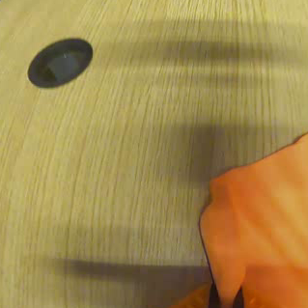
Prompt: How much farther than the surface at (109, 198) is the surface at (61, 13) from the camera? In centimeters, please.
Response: approximately 8.1 centimeters

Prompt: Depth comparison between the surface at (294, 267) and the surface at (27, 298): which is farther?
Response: the surface at (27, 298)

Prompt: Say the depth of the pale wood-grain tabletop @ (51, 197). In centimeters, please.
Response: approximately 19.8 centimeters

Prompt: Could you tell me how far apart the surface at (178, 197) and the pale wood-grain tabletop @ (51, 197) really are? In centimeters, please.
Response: approximately 8.5 centimeters

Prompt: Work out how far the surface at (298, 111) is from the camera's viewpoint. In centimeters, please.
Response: approximately 19.2 centimeters

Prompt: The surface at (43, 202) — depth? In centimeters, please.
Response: approximately 19.7 centimeters

